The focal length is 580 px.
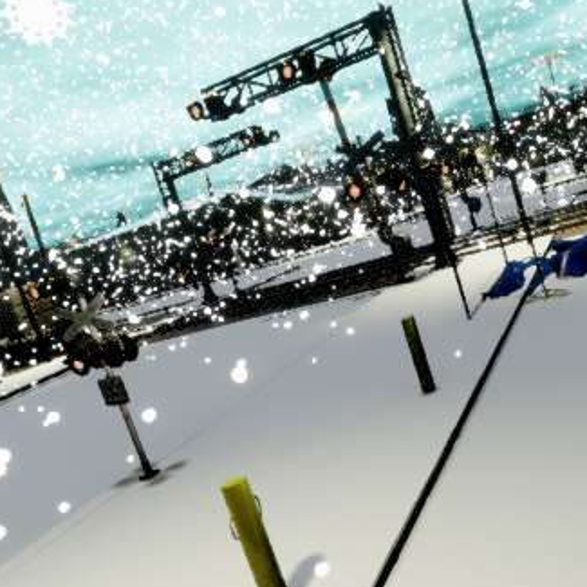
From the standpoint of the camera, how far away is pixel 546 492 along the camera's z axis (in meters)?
5.13

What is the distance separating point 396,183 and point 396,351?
8683 millimetres

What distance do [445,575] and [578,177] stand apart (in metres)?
46.0

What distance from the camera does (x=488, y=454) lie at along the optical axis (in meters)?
6.24

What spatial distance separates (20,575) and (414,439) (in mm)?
4824

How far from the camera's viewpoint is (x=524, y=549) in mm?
4510

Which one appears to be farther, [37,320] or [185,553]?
[37,320]

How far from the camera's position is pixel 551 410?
21.8 ft

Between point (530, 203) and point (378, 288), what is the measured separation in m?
17.4

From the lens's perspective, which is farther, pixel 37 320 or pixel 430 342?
pixel 37 320

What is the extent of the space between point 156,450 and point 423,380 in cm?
558

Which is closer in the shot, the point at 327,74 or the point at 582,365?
the point at 582,365

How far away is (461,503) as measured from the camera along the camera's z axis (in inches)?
218

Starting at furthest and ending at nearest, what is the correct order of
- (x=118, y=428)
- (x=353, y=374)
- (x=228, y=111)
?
(x=228, y=111)
(x=118, y=428)
(x=353, y=374)

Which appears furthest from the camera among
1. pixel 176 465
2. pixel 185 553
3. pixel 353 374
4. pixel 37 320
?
pixel 37 320

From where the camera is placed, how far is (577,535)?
173 inches

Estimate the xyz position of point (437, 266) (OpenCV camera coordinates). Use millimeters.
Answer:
(5139, -958, 19683)

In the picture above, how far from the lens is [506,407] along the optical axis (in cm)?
724

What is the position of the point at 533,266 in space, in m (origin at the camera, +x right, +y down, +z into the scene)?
(6.52, -0.73, 14.72)

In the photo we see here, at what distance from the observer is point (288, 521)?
245 inches

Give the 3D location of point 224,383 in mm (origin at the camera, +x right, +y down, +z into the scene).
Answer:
(-1553, 2214, 14868)

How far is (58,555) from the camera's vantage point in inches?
301

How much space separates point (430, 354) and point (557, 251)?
7.97 meters
